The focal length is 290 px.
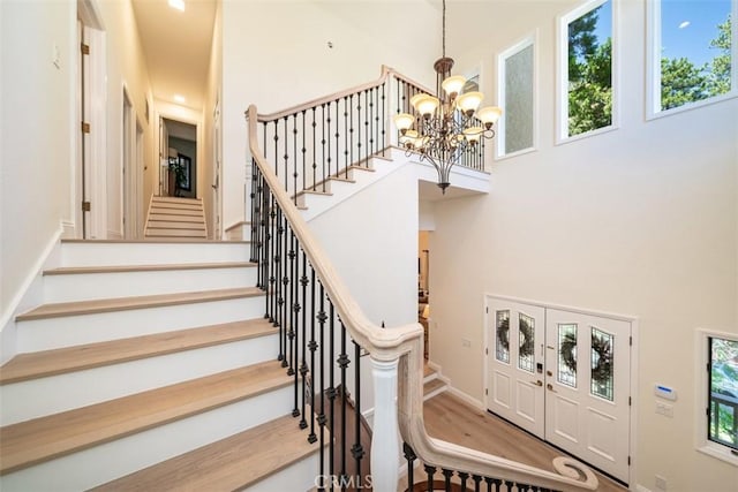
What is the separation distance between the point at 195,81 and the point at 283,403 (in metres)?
7.26

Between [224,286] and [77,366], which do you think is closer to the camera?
[77,366]

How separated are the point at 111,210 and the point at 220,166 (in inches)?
46.6

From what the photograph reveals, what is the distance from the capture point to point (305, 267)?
4.67 ft

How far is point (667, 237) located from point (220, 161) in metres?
5.19

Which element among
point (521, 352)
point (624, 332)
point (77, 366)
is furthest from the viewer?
point (521, 352)

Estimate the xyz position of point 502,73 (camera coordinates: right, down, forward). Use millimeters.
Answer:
(2281, -2963, 4957)

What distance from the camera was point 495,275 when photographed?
16.0 ft

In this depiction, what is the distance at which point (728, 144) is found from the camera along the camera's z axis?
9.09 ft

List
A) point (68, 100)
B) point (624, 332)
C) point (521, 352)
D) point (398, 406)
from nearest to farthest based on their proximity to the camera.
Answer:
1. point (398, 406)
2. point (68, 100)
3. point (624, 332)
4. point (521, 352)

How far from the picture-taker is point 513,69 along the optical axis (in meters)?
4.80

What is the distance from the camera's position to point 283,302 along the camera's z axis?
1.72 m

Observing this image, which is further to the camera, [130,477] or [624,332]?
[624,332]

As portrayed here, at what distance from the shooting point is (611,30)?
366 centimetres

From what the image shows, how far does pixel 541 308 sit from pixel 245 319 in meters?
4.12

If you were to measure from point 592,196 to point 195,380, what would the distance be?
4.60m

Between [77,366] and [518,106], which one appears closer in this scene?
[77,366]

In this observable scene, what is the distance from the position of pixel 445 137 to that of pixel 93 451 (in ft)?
9.42

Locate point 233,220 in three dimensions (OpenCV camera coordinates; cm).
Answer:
(-165, -31, 352)

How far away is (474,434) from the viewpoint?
439 cm

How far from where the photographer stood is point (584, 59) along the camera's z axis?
4.00 m

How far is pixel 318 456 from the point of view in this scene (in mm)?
1251

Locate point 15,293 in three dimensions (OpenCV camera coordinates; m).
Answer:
(-1.55, 0.21, 1.27)
